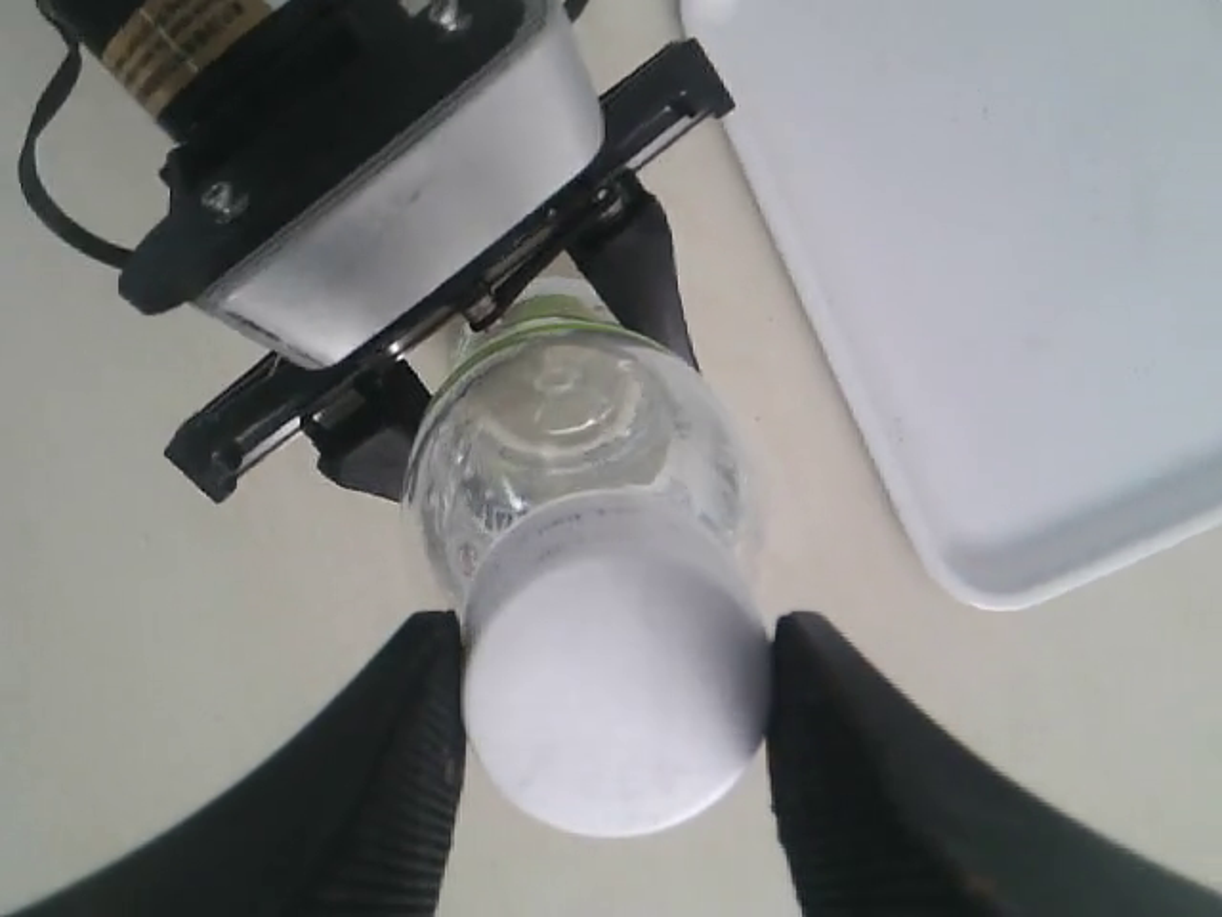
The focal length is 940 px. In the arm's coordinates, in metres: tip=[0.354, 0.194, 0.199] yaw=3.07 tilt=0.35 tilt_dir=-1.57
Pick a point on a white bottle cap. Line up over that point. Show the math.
White bottle cap: at (611, 690)
Spot straight below the gripper: (615, 510)
Gap right in the image ≈ -0.001 m
Gap up in the image ≈ 0.006 m (measured parallel to the ground, though from here the point appears below the landing spot)
Image right, in the arm's axes = (cos(yaw), sin(yaw)) = (cos(3.07), sin(3.07)) = (-0.997, 0.072)
Image up, in the arm's axes = (-sin(yaw), cos(yaw)) = (-0.072, -0.997)
Move = gap right * image right + gap up * image up = -0.001 * (-0.997, 0.072) + 0.006 * (-0.072, -0.997) = (0.001, -0.006) m
Target = tip + move = (0.354, 0.194) + (0.001, -0.006) = (0.355, 0.188) m
Length of the move = sqrt(0.001^2 + (-0.006)^2) = 0.006 m
Lined up already (within 0.02 m)? 0.006 < 0.02, so yes
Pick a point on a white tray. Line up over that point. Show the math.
White tray: at (993, 251)
Spot straight below the gripper: (615, 510)
Gap right in the image ≈ 0.134 m
Gap up in the image ≈ 0.097 m
Image right, in the arm's axes = (cos(yaw), sin(yaw)) = (cos(3.07), sin(3.07)) = (-0.997, 0.072)
Image up, in the arm's axes = (-sin(yaw), cos(yaw)) = (-0.072, -0.997)
Move = gap right * image right + gap up * image up = 0.134 * (-0.997, 0.072) + 0.097 * (-0.072, -0.997) = (-0.141, -0.087) m
Target = tip + move = (0.354, 0.194) + (-0.141, -0.087) = (0.213, 0.107) m
Length of the move = sqrt((-0.141)^2 + (-0.087)^2) = 0.166 m
Lined up already (within 0.02 m)? 0.166 >= 0.02, so no
